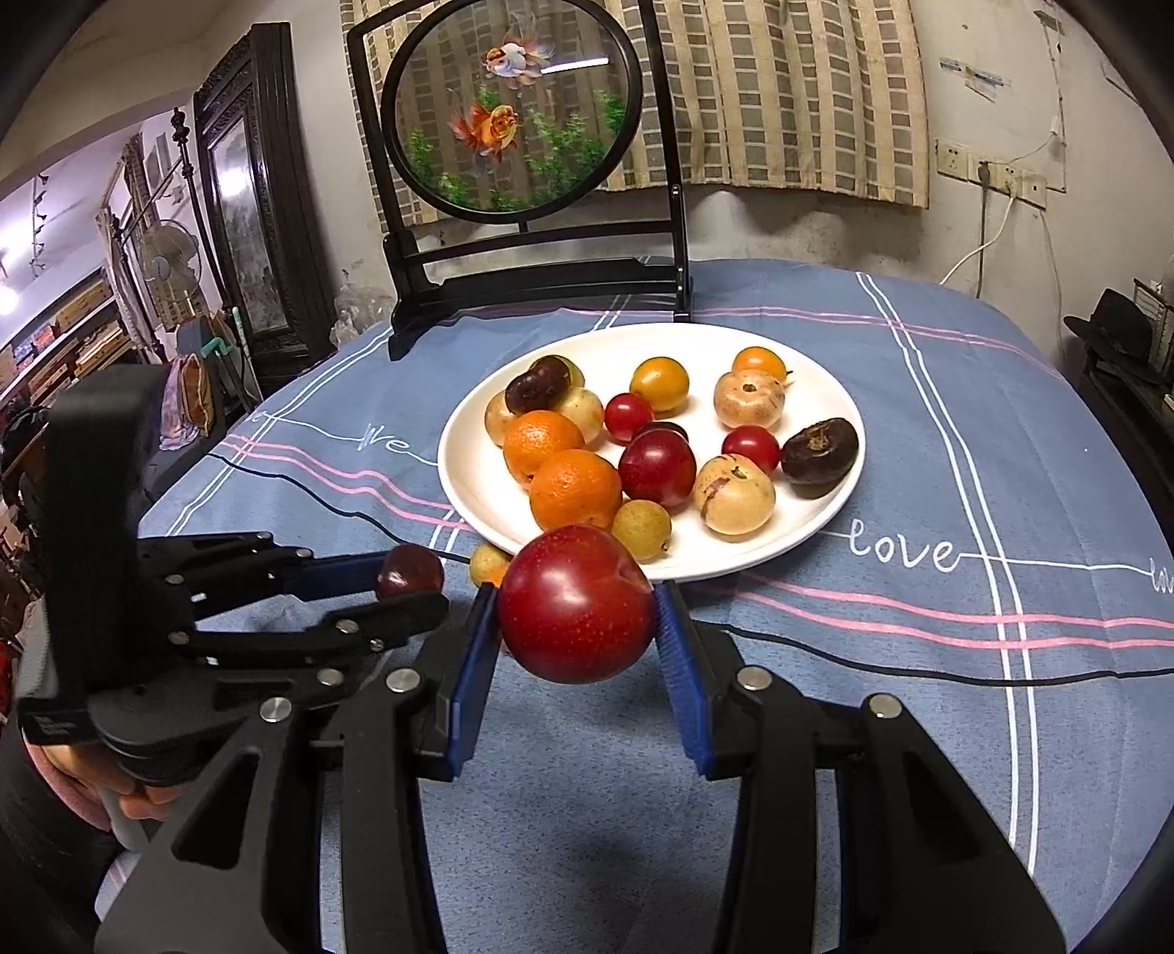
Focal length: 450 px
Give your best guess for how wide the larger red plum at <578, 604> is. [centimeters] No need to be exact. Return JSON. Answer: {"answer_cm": 4}
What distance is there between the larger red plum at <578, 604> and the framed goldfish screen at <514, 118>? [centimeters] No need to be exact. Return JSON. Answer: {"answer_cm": 49}
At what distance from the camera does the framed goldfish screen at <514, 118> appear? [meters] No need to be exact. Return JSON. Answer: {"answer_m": 0.36}
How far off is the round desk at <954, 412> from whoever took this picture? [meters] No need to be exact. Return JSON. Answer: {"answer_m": 0.24}
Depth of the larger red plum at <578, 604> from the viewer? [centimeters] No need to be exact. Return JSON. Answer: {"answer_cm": 10}
